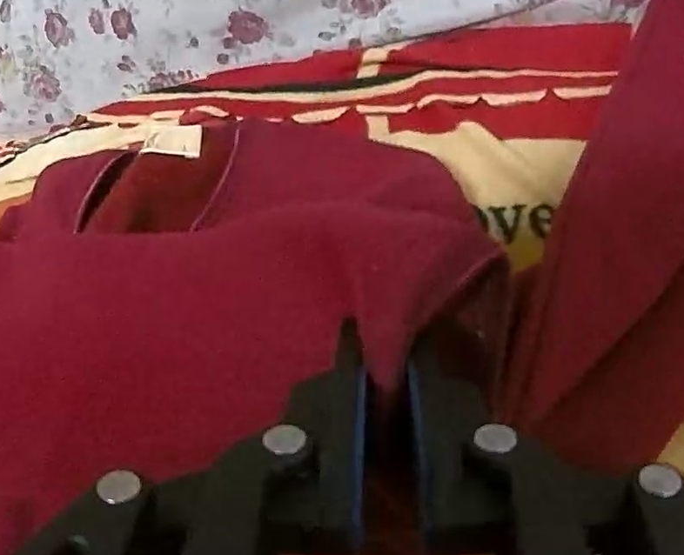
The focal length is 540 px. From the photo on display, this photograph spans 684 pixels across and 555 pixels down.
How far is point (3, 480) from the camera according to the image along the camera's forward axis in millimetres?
148

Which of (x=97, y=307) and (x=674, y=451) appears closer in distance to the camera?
(x=674, y=451)

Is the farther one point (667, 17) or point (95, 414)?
point (667, 17)

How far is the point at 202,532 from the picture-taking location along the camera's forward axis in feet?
0.212

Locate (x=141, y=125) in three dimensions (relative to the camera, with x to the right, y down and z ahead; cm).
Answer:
(-13.5, -9.6, 32.5)

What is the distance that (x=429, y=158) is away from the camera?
0.211 meters

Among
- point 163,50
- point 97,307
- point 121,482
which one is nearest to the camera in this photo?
point 121,482

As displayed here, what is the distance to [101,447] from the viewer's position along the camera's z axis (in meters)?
0.137

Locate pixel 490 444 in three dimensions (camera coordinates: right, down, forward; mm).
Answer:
(23, 27, 78)

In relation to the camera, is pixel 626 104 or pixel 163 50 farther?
pixel 163 50

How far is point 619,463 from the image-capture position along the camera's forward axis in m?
0.119

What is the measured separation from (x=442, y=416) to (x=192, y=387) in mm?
72

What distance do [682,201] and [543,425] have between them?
0.088m

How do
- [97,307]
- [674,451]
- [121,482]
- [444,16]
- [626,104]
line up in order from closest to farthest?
[121,482]
[674,451]
[97,307]
[626,104]
[444,16]

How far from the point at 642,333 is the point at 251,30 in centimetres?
27.0

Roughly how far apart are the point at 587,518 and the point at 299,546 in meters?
0.043

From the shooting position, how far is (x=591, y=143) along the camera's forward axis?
0.574ft

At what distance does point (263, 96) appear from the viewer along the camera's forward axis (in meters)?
0.291

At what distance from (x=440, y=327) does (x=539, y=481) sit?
0.157 feet

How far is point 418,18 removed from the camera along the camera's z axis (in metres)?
0.268

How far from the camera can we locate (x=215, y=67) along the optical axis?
31.7cm

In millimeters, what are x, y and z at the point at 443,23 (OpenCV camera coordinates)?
(55, -139, 266)

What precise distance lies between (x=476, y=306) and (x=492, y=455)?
5.2cm
